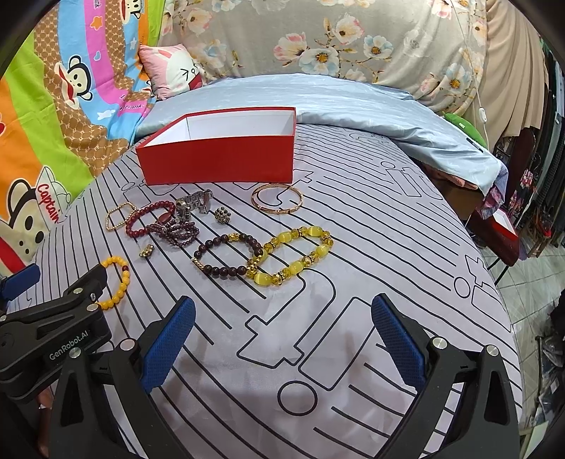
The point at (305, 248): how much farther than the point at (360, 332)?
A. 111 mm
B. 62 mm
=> B
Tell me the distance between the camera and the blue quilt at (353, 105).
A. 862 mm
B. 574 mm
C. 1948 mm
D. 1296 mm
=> B
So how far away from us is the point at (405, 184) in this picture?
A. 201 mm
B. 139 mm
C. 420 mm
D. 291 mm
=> D
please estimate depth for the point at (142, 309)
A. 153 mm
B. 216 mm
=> A
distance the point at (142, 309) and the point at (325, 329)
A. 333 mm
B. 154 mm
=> B
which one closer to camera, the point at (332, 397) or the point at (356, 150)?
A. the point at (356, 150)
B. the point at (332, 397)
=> B
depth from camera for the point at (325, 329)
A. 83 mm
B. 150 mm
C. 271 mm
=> B
